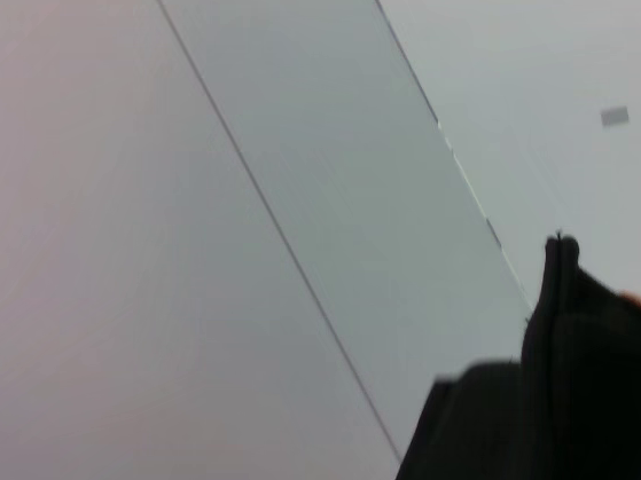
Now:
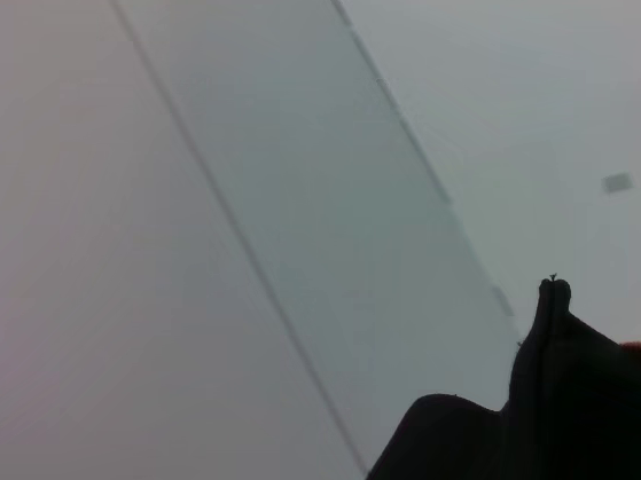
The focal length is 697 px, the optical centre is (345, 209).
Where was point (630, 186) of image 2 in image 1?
[627, 119]
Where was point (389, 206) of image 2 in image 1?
[387, 139]
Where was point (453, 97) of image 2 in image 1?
[450, 24]
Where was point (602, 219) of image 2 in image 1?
[596, 151]
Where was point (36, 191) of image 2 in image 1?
[48, 138]
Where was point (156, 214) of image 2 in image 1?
[168, 158]
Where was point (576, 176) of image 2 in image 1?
[572, 108]
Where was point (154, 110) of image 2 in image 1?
[156, 43]
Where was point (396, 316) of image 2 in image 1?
[398, 252]
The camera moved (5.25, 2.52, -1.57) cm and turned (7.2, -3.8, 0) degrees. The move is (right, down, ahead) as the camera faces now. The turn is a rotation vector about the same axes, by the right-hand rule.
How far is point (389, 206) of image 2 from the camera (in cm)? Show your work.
Same point in image 1: (387, 139)
Lens distortion: small
With the camera's turn undone = (387, 139) rotated by (-7.2, 3.8, 0) degrees = (433, 227)
Shift in x = 433 - 389 = 44 px
Pixels from centre = 433 - 345 = 88 px
Depth = (focal length * move right - pixels from centre * move ahead) / shift = (697 * 5.25 - 88 * (-1.57)) / 44 = (3659.25 - (-138.16)) / 44 = 3797.41 / 44 = 86.3 cm
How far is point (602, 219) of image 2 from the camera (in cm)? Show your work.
Same point in image 1: (596, 151)
Lens distortion: small
With the camera's turn undone = (596, 151) rotated by (-7.2, 3.8, 0) degrees = (649, 238)
Shift in x = 649 - 602 = 47 px
Pixels from centre = 649 - 345 = 304 px
Depth = (focal length * move right - pixels from centre * move ahead) / shift = (697 * 5.25 - 304 * (-1.57)) / 47 = (3659.25 - (-477.28)) / 47 = 4136.53 / 47 = 88.0 cm
